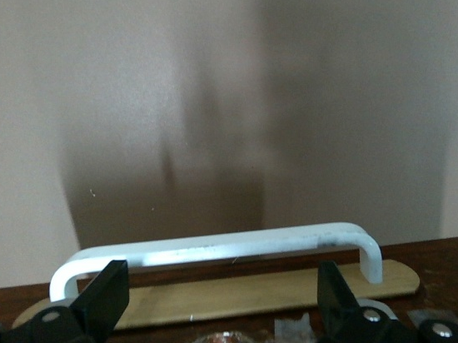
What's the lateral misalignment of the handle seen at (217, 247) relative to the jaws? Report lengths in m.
Left 0.003 metres.
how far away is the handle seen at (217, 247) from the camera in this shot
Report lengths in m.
0.168 metres.
